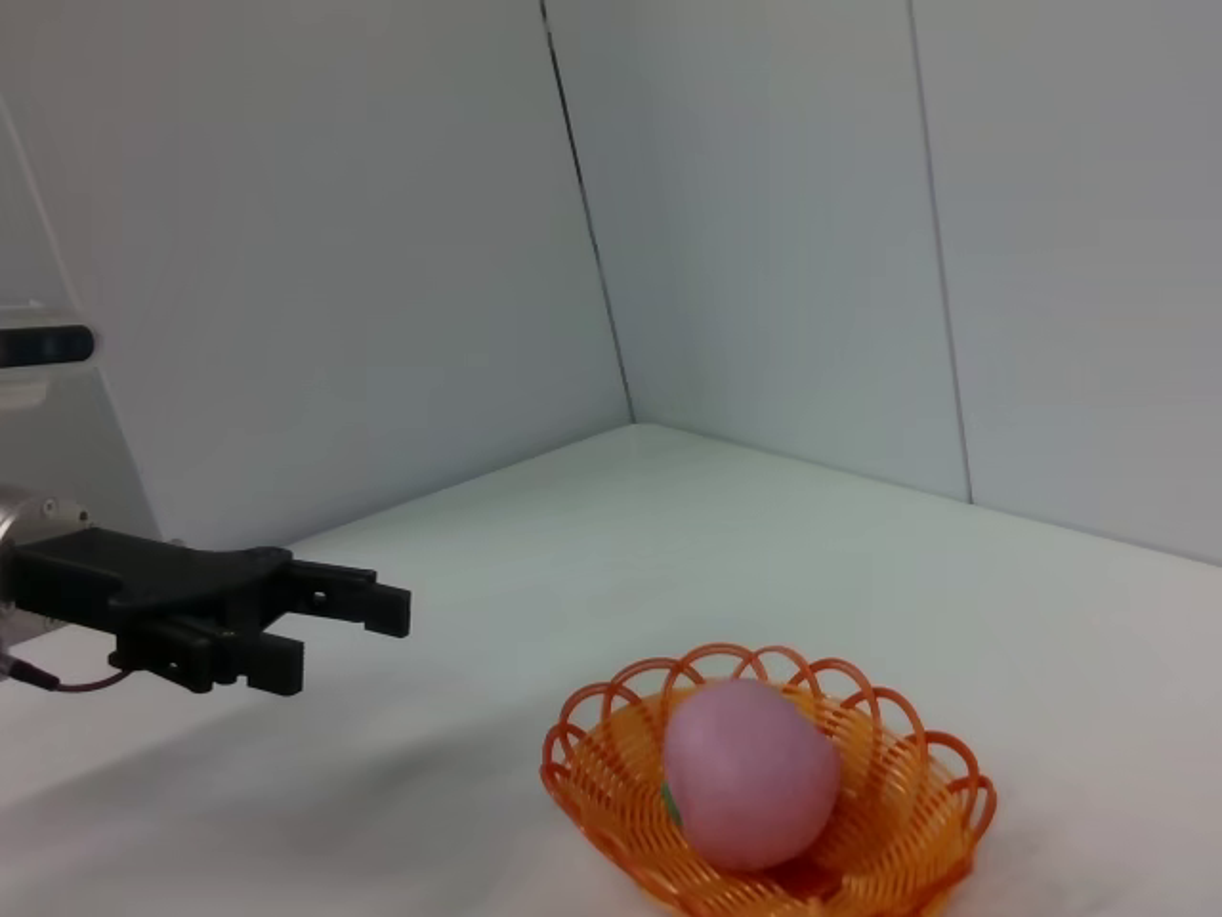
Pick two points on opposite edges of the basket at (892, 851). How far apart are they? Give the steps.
Real span: about 16.2 cm
Edge pixels: (543, 780), (988, 780)
Span in the image = 988 - 543 = 445 px
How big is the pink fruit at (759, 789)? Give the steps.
Real span: about 6.3 cm
Edge pixels: (720, 683), (785, 861)
Span in the image = sqrt((785 - 720)^2 + (861 - 683)^2) = 189 px
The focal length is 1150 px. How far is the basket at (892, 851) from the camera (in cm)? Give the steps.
Depth = focal length * real span / span in the image = 1150 * 16.2 / 445 = 41.9 cm
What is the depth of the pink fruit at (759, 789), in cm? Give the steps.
Depth = focal length * real span / span in the image = 1150 * 6.3 / 189 = 38.3 cm
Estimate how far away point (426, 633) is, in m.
0.698
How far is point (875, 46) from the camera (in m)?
0.638
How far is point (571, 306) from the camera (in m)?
1.029
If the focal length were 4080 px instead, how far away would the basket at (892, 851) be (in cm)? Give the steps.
Depth = focal length * real span / span in the image = 4080 * 16.2 / 445 = 148.5 cm
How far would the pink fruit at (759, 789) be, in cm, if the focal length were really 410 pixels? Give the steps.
Depth = focal length * real span / span in the image = 410 * 6.3 / 189 = 13.7 cm
